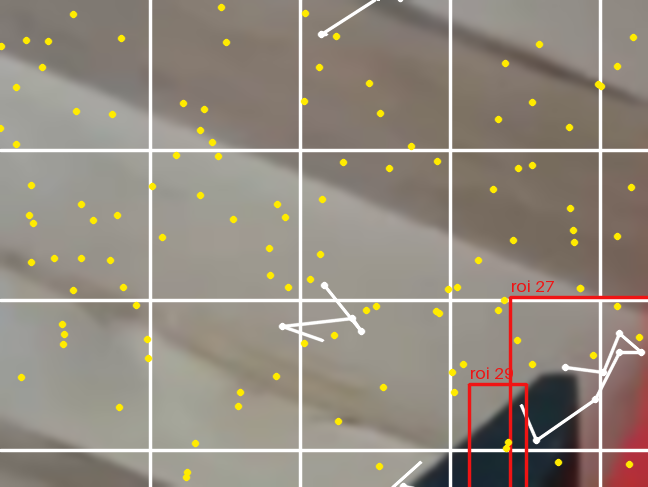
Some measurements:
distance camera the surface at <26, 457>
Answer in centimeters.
28.0
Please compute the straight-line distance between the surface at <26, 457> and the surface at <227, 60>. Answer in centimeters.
11.7
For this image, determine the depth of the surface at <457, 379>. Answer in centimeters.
23.6
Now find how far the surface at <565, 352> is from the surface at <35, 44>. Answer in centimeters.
13.5
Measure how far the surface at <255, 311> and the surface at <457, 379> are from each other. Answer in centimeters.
4.9
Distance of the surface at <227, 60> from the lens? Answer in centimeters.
23.1
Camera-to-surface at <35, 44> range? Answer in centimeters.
24.4
